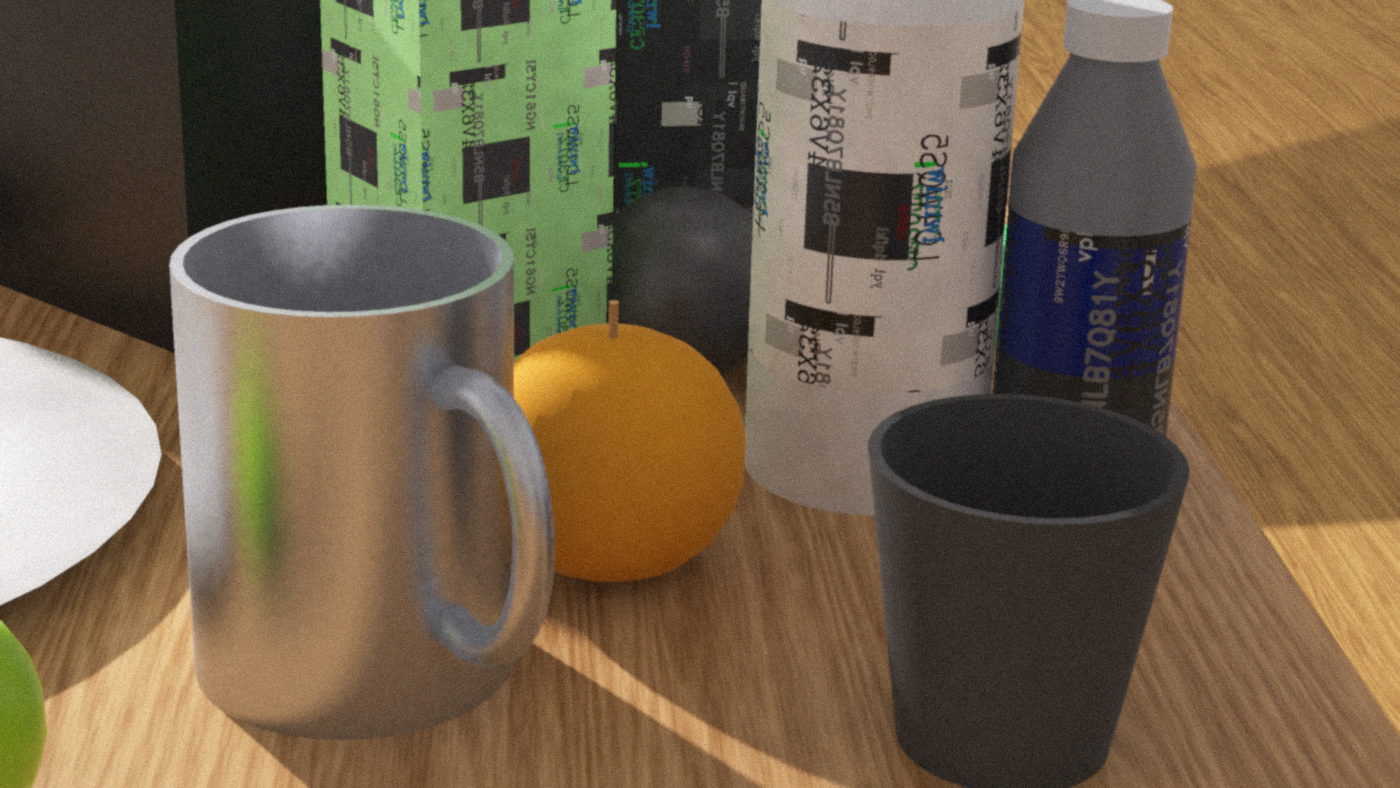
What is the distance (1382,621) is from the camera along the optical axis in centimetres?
225.4

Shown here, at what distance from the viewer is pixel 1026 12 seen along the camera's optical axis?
4.646 metres

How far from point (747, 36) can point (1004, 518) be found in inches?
13.52

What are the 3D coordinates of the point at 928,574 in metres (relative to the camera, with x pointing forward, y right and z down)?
(0.534, 0.053, 0.042)

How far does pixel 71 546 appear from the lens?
63.2 cm

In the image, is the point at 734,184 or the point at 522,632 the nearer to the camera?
the point at 522,632

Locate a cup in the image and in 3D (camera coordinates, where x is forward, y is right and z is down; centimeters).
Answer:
(1016,592), at (52.5, 7.2, 4.5)

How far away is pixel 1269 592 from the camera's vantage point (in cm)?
65.7

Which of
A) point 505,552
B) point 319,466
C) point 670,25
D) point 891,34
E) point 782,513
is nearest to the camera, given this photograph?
point 319,466

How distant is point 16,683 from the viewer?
19.78 inches

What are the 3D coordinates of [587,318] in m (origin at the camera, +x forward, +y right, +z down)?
(0.751, -0.037, -0.025)

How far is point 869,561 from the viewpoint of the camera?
0.668m

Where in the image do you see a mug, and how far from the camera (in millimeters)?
(355,469), 542 millimeters

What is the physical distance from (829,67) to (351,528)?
200mm

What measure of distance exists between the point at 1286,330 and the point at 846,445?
241.9 cm

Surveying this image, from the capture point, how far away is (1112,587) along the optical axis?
1.735 feet

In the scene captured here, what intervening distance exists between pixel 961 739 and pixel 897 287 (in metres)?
0.164

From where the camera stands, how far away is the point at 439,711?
57.6 centimetres

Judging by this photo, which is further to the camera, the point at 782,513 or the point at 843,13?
the point at 782,513
